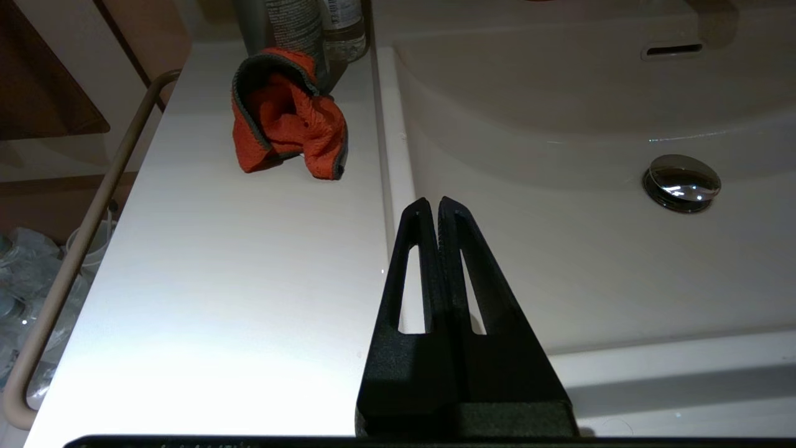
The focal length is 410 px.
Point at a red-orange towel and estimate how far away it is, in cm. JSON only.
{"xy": [288, 119], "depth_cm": 36.3}
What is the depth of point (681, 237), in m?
0.382
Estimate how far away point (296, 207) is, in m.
0.351
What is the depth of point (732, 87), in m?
0.440
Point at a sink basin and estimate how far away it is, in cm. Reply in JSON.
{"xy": [535, 111], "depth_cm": 45.1}
